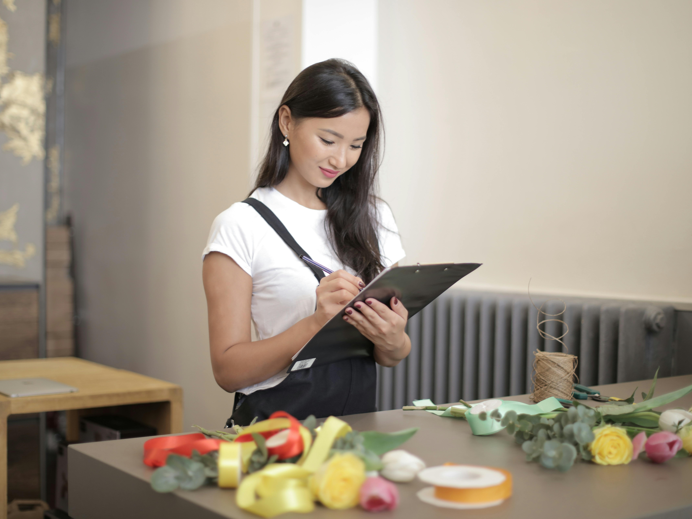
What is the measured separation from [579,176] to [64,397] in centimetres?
177

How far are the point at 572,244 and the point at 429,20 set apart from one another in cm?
112

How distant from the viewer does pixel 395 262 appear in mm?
1545

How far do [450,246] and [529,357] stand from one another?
60 cm

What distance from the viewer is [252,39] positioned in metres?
2.97

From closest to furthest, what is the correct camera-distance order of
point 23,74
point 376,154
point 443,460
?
point 443,460
point 376,154
point 23,74

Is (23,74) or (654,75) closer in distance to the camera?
(654,75)

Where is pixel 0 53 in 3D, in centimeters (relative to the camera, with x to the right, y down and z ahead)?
(-160, -95, 306)

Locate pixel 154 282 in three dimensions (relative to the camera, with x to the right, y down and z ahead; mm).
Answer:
(-1071, 129, 3725)

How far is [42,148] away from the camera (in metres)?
3.19

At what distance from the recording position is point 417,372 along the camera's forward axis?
8.35 ft

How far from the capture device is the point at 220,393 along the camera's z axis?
315cm

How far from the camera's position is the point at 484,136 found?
8.37 feet

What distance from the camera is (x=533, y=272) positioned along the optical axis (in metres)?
2.37

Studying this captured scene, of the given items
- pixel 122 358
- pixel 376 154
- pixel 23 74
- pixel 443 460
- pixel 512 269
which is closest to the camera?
pixel 443 460

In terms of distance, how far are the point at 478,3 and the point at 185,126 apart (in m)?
1.66

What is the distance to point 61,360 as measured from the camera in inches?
104

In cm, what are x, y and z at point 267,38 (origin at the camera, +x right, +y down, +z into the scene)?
(-34, -96, 289)

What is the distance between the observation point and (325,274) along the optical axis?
1.33m

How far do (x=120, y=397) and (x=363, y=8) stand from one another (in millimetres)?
1805

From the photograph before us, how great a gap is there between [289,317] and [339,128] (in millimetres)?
384

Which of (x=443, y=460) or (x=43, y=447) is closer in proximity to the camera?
(x=443, y=460)

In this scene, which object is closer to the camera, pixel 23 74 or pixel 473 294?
pixel 473 294
